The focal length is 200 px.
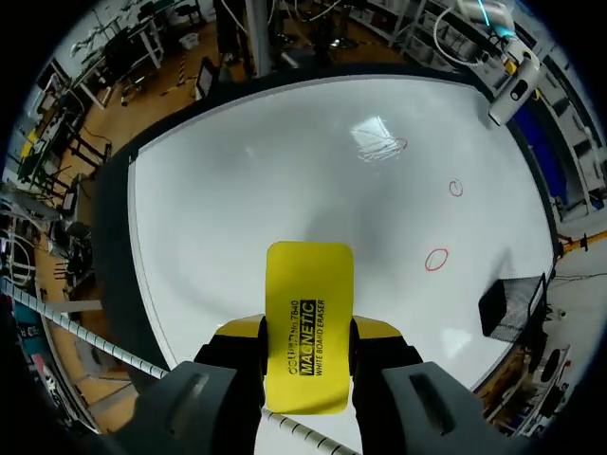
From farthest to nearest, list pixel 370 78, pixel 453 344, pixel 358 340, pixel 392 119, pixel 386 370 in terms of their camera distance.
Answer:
pixel 370 78 → pixel 392 119 → pixel 453 344 → pixel 358 340 → pixel 386 370

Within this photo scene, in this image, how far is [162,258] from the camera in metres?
0.190

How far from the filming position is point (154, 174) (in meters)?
0.210

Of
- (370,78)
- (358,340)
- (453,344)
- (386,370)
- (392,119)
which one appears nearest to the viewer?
(386,370)

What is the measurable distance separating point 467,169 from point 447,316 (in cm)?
23.1

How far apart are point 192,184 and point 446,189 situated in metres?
0.336

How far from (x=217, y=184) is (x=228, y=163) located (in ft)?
0.095

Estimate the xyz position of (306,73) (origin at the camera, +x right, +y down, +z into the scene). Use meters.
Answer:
(-0.003, -0.269, 0.261)

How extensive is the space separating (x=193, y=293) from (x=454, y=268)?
0.316 metres

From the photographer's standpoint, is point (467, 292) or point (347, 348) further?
point (467, 292)

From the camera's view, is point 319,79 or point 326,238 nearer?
point 326,238

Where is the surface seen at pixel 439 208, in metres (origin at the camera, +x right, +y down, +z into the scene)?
(0.172, -0.031, 0.221)

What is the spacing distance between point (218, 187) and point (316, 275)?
0.173 m

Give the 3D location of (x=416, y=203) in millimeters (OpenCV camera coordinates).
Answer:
(134, -35, 220)

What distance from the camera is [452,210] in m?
0.222

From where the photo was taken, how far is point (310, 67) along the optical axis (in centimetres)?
26.7

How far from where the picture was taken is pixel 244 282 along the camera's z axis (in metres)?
0.192

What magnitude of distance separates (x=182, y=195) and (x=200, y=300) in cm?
12.5

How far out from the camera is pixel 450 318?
0.633ft

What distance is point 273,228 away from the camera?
0.204 metres

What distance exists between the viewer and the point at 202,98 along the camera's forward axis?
0.245 meters

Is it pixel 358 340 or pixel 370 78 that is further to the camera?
pixel 370 78

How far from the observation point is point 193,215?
7.96 inches
